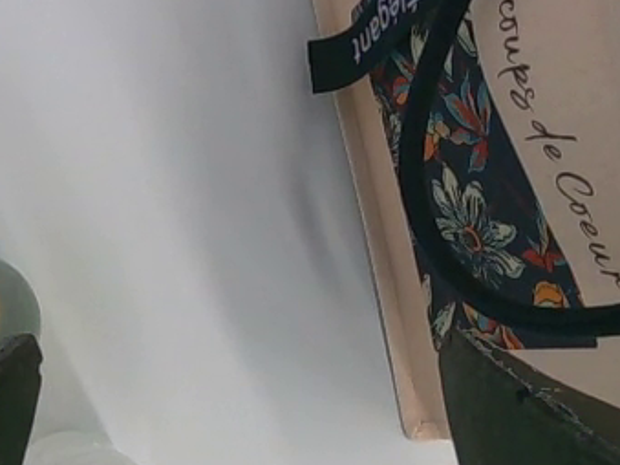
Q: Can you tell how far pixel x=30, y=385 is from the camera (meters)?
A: 0.139 m
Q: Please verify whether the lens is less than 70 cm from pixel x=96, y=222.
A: Yes
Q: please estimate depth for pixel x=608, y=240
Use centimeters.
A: 30.6 cm
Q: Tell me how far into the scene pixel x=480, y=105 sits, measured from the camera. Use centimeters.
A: 35.3 cm
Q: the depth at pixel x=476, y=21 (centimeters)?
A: 34.2 cm
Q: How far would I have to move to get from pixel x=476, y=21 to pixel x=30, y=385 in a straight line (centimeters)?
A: 27.5 cm
